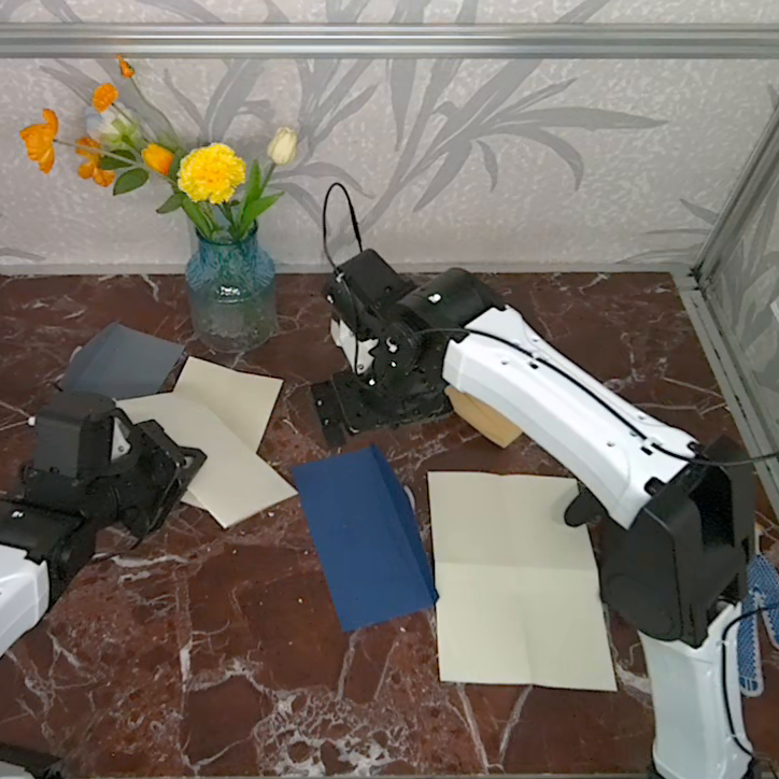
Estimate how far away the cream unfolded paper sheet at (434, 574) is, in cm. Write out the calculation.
Physical size ≈ 24.9 cm
Edge pixels: (429, 471), (439, 678)
Size in pixels = √((439 - 429)² + (678 - 471)²) = 207 px
Focal length ≈ 790 px
Distance from the camera = focal length · physical size / size in pixels = 790 · 24.9 / 207 = 95.0 cm
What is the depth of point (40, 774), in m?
0.654
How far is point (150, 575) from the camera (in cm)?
92.1
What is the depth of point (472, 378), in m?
0.603
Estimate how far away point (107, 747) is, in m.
0.805
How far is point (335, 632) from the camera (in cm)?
87.8
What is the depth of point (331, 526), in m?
0.962
